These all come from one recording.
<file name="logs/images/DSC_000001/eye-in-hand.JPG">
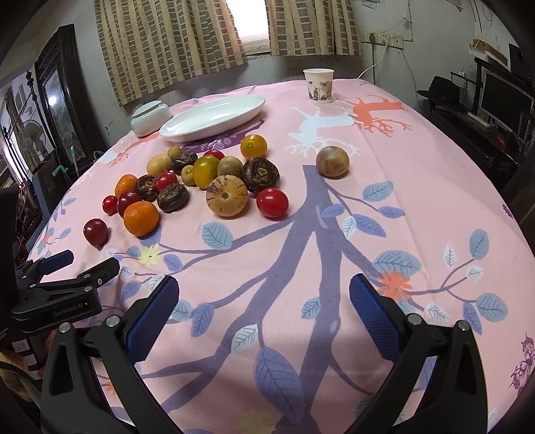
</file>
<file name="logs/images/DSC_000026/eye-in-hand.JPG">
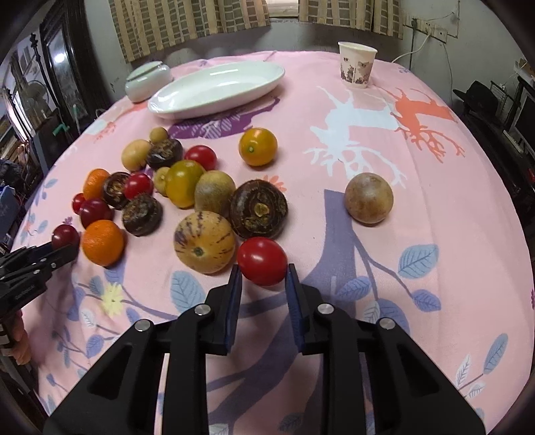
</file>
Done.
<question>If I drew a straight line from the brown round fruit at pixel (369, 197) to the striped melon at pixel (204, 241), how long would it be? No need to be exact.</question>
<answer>about 12cm</answer>
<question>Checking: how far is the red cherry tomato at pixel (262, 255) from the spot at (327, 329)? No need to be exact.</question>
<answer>about 5cm</answer>
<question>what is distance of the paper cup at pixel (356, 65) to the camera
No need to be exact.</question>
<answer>about 26cm</answer>
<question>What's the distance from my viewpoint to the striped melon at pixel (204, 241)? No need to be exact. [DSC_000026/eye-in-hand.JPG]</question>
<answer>about 12cm</answer>
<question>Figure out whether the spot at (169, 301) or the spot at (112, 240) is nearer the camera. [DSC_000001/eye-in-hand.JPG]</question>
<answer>the spot at (169, 301)</answer>
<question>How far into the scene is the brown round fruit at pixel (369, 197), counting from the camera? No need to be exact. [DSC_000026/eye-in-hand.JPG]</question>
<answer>about 13cm</answer>
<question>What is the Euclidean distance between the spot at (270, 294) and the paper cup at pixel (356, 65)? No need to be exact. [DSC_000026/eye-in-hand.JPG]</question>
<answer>about 37cm</answer>
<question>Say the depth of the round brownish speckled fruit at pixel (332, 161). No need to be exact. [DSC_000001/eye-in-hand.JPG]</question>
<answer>about 21cm</answer>
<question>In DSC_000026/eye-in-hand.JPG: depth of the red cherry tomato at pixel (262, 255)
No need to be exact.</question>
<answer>about 11cm</answer>
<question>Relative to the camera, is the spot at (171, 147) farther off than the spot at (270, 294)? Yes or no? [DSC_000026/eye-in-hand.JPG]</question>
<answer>yes</answer>
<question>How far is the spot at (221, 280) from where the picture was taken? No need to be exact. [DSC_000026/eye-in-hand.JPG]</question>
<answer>about 14cm</answer>
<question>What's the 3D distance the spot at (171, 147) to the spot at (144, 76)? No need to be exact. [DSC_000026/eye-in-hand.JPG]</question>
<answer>about 37cm</answer>
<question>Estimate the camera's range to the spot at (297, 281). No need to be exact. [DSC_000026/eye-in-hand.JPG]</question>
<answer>about 10cm</answer>
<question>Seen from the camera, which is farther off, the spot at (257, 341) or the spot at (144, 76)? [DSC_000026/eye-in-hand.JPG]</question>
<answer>the spot at (144, 76)</answer>
